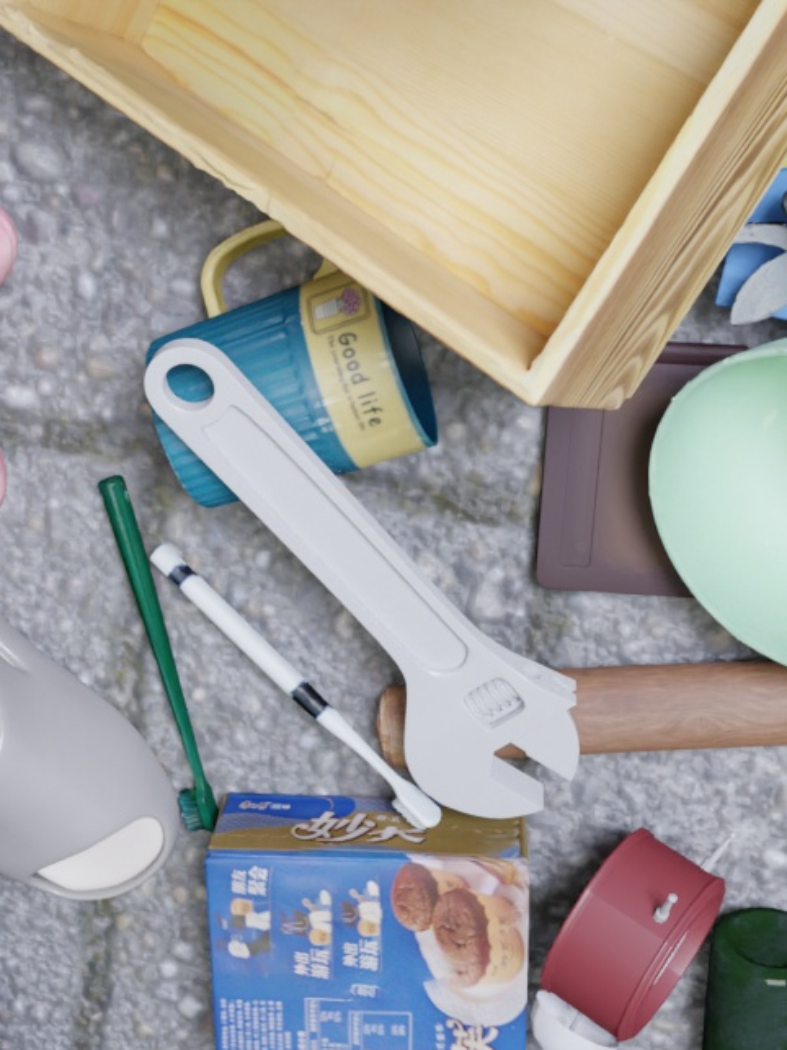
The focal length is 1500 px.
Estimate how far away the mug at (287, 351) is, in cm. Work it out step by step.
Edges: (156, 421), (422, 353)
Actual span ~ 11.9 cm
Span in pixels = sqrt((422 - 156)**2 + (421 - 353)**2) = 275 px
Depth = focal length * actual span / span in pixels = 1500 * 11.9 / 275 = 64.9 cm
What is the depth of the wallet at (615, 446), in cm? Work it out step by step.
Edges: (674, 342), (673, 597)
Actual span ~ 11.5 cm
Span in pixels = sqrt((674 - 673)**2 + (597 - 342)**2) = 255 px
Depth = focal length * actual span / span in pixels = 1500 * 11.5 / 255 = 67.6 cm
